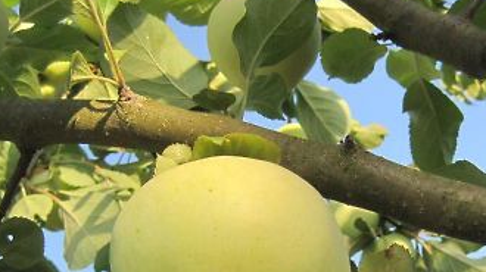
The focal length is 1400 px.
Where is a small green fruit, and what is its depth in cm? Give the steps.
Position in the image: (231, 53)
Edges: (209, 16), (308, 69)
Apparent size = √((308 − 209)² + (69 − 16)²) = 112 px
Real size ≈ 5.8 cm
Depth = focal length × real size ÷ apparent size = 1400 × 5.8 ÷ 112 = 72.5 cm
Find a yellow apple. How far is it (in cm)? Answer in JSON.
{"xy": [231, 271], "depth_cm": 46.8}
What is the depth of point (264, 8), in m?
0.616
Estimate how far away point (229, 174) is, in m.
0.483
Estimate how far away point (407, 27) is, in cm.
70.7
